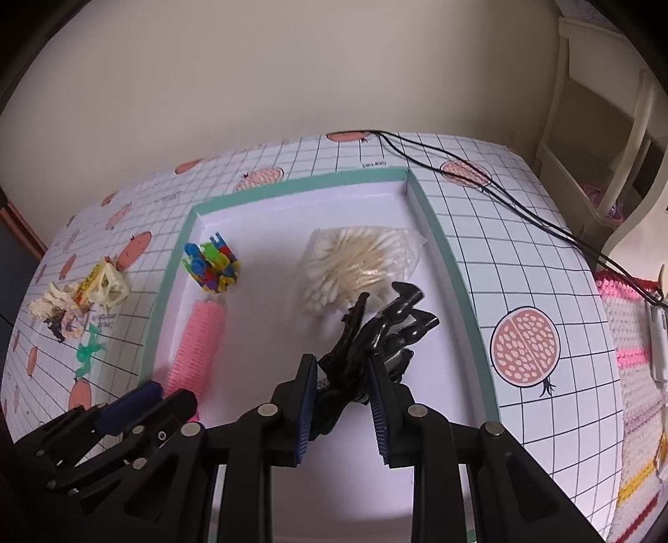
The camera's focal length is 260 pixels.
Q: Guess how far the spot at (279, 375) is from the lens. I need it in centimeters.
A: 16
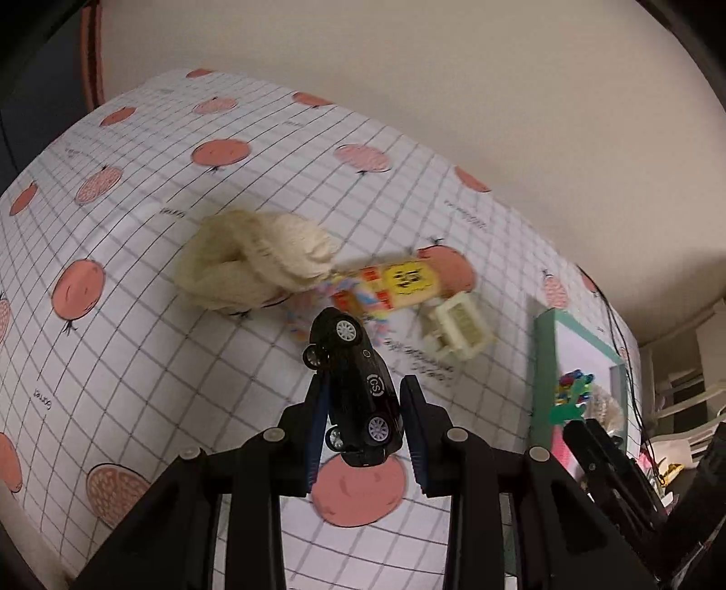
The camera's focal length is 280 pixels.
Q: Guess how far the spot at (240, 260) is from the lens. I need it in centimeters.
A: 17
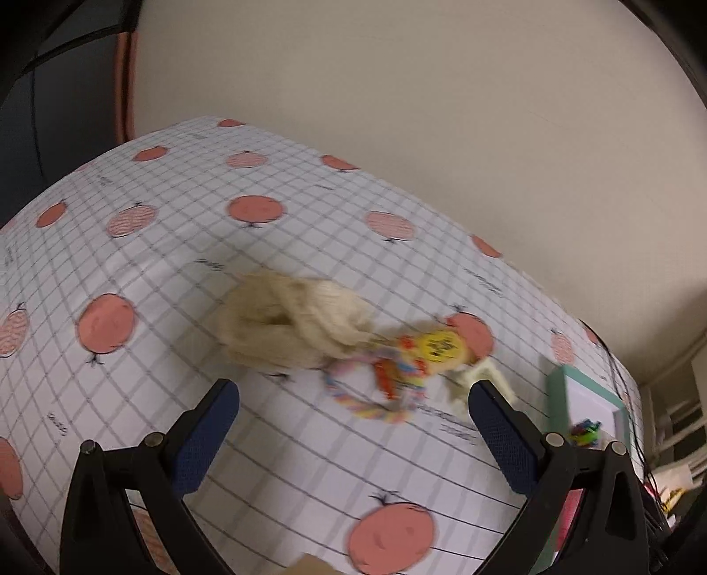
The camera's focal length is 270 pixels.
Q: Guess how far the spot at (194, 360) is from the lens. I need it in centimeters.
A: 18
